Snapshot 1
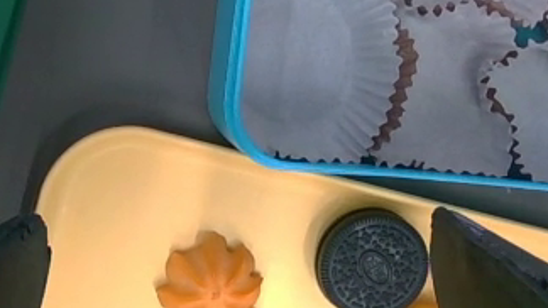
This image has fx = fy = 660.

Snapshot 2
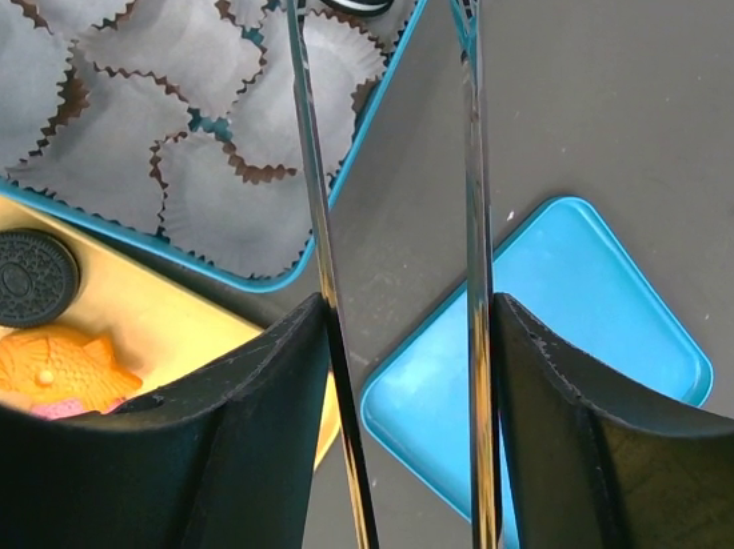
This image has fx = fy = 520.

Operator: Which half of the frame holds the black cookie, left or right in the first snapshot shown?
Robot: Right.
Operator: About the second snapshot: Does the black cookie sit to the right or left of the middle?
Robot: Left.
